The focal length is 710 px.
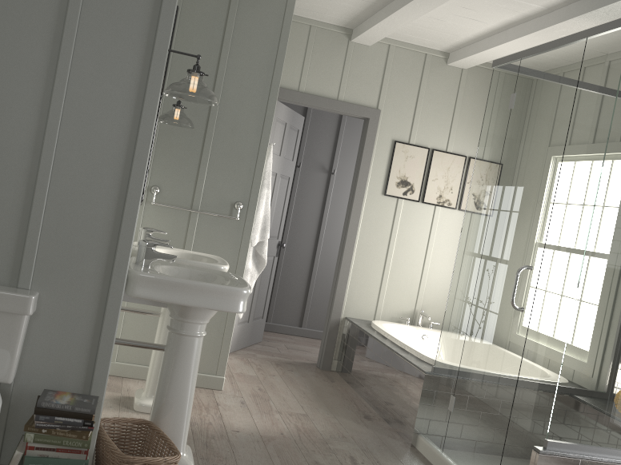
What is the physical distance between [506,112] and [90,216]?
2.41 m

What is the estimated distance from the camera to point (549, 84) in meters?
3.61

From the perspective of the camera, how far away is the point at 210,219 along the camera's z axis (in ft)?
15.0

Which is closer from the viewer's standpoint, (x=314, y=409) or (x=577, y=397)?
(x=577, y=397)

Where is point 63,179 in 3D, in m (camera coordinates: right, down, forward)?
(-0.94, -0.20, 2.66)

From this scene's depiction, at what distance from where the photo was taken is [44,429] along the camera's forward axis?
8.32ft

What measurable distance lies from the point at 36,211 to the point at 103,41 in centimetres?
70

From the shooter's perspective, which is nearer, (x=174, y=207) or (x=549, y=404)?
(x=549, y=404)

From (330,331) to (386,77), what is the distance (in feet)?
7.04

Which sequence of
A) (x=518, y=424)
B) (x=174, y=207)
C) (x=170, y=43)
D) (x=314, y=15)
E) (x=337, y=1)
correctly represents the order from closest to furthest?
(x=170, y=43)
(x=518, y=424)
(x=174, y=207)
(x=337, y=1)
(x=314, y=15)

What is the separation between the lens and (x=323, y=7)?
5261mm

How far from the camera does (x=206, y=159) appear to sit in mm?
4509

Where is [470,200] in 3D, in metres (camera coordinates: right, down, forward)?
(0.94, -0.19, 4.21)

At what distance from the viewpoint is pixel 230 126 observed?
179 inches

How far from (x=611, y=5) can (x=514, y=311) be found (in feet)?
5.85

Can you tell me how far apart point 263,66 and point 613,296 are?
254 cm

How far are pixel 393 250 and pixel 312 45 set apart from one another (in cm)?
181

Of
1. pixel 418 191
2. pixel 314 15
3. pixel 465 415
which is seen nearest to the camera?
pixel 465 415

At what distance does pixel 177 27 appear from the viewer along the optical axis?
4406mm

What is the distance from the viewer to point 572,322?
10.2 ft

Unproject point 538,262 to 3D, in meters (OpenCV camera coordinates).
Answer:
(1.08, 0.14, 3.42)

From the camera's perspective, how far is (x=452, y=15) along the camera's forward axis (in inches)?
193

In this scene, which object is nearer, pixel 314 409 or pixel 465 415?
pixel 465 415
